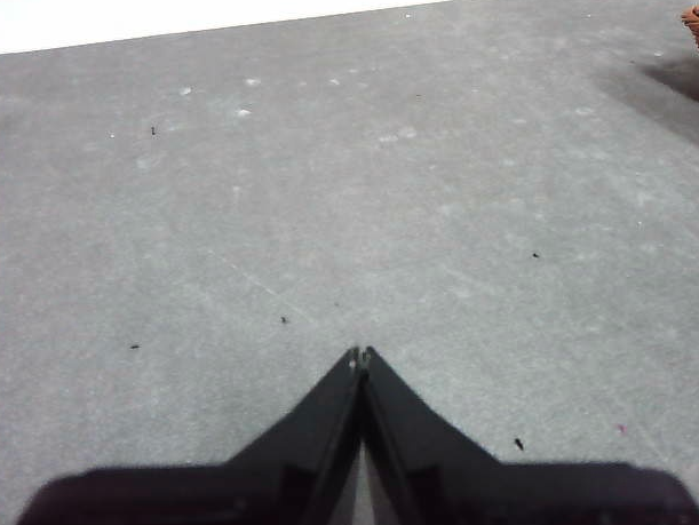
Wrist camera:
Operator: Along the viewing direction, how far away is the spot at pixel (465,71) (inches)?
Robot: 20.5 inches.
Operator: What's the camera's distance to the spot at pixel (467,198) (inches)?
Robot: 13.6 inches.
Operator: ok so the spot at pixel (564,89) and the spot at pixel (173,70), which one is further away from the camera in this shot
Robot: The spot at pixel (173,70).
